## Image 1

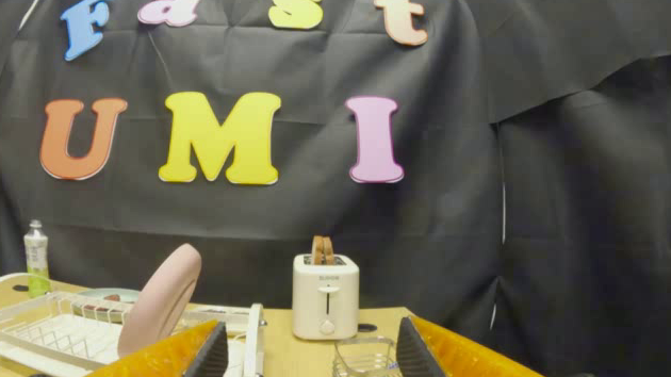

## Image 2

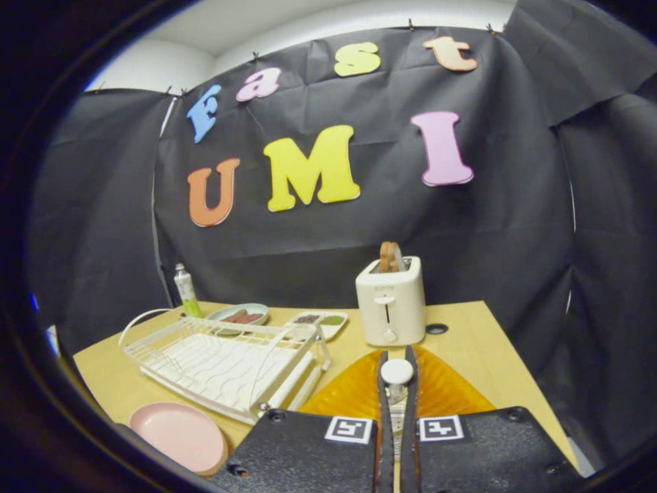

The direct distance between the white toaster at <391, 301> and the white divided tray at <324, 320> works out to 28 cm.
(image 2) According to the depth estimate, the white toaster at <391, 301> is 42 cm from the camera.
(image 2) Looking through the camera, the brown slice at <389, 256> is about 51 cm away.
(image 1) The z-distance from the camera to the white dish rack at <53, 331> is 39 cm.
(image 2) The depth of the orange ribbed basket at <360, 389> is 9 cm.
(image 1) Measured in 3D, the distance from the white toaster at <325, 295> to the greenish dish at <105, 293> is 58 cm.
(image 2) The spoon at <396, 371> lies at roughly 9 cm from the camera.
